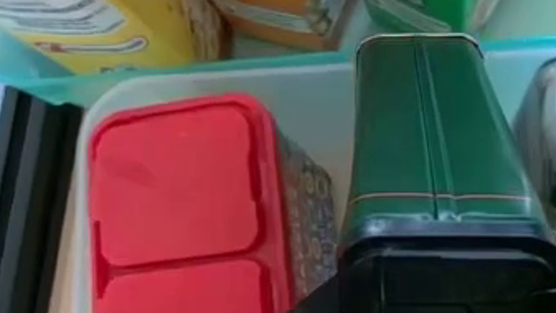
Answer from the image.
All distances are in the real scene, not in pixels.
So how far is the spot at 144,65 from the spot at 426,234?
4.9 inches.
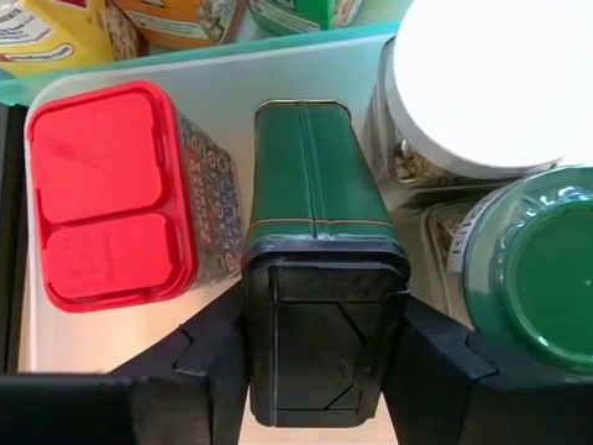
So how far is the spot at 162,266 from the spot at 374,367?
2.4 inches.
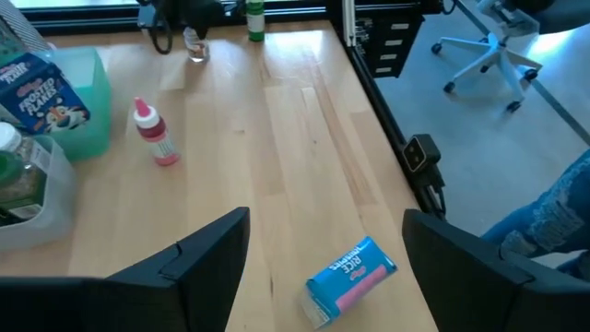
So how far is the spot at 84,194 from the spot at 385,182?
17.2 inches.
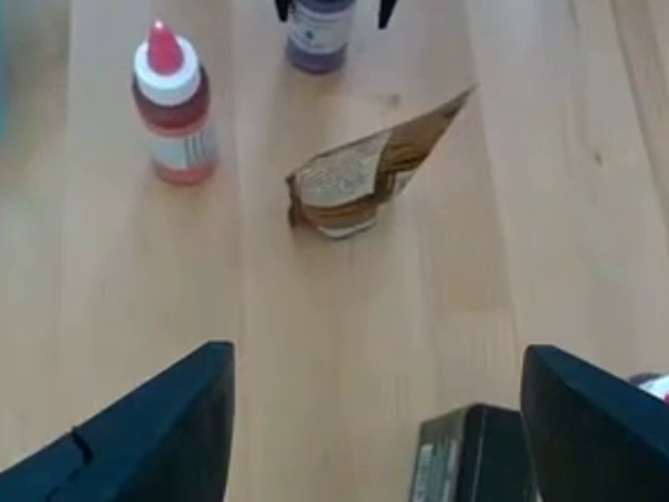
So how far is the spot at 485,215 from the spot at 562,199?
1.8 inches.
